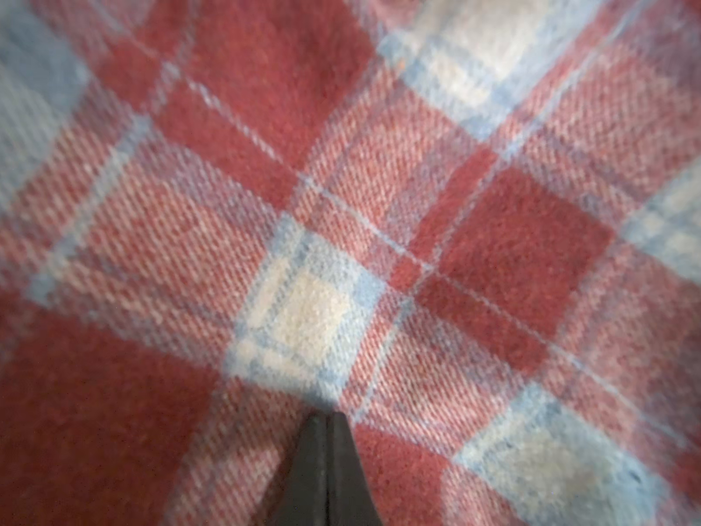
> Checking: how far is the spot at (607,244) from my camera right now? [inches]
3.9 in
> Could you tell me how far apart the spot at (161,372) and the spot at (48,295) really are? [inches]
1.1 in
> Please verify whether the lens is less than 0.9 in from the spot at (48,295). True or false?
false
